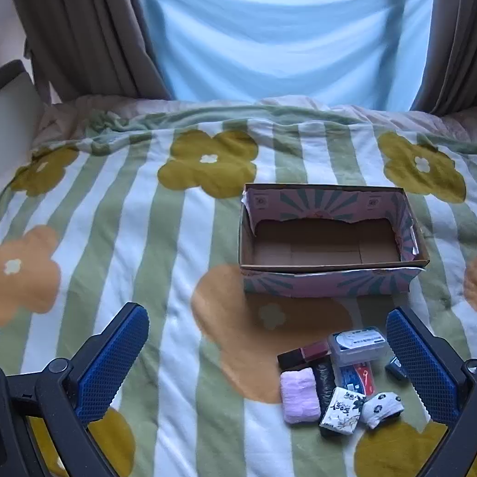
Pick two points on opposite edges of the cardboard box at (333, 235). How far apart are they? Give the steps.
Actual size: about 20.5 cm
Edge pixels: (332, 296), (335, 185)
Size in pixels = sqrt((335 - 332)^2 + (296 - 185)^2) = 111 px
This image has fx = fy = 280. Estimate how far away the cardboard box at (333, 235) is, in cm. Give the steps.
Distance from the camera = focal length * actual size / size in pixels = 280 * 20.5 / 111 = 51.7 cm
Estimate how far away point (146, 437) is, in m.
0.309
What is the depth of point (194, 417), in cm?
33.8
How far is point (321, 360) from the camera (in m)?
0.406
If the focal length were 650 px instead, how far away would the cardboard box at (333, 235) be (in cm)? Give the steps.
Distance from the camera = focal length * actual size / size in pixels = 650 * 20.5 / 111 = 120.0 cm
